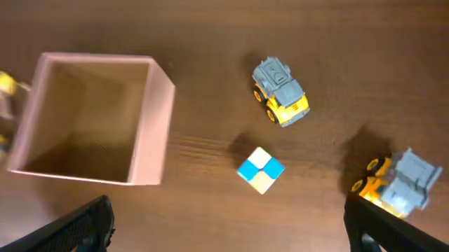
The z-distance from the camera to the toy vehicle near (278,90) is 34 centimetres.
